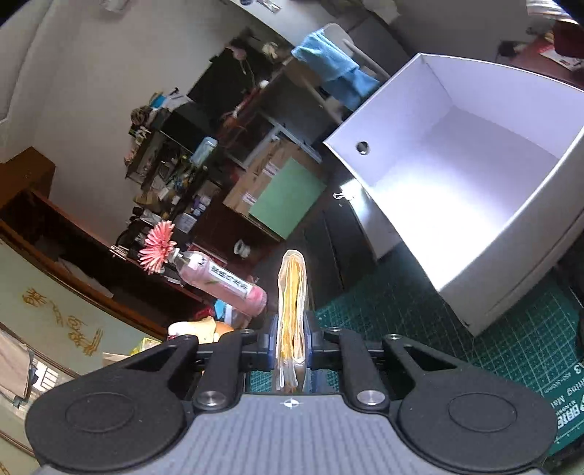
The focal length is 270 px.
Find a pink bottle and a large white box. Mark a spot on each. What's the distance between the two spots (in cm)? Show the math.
Pink bottle: at (195, 268), depth ≈ 45.8 cm
Large white box: at (473, 162), depth ≈ 27.3 cm
Gap across the image ≈ 42.3 cm
Depth gap = 45.8 − 27.3 = 18.5 cm
Total distance = √(gap across the image² + depth gap²) = √(42.3² + 18.5²) = 46.2 cm
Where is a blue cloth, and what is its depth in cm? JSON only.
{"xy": [345, 81], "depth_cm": 93.4}
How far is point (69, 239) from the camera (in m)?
2.03
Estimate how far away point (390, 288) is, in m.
0.31
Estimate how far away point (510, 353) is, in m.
0.16
